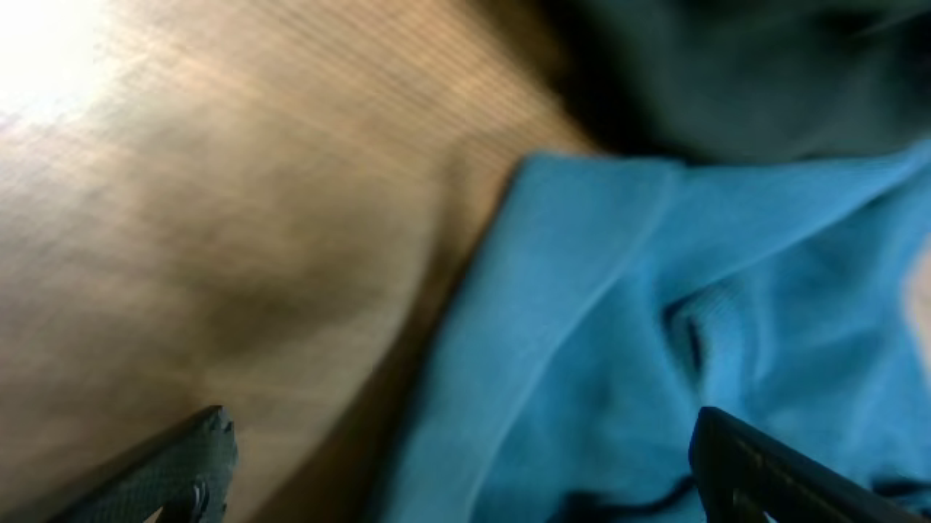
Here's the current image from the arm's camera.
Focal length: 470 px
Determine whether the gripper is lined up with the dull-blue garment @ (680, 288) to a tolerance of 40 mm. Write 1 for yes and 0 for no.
0

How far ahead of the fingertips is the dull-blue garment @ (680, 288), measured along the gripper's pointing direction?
4.7 cm

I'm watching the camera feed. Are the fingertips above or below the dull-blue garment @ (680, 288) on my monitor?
below

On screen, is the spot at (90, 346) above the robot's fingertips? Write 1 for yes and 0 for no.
1

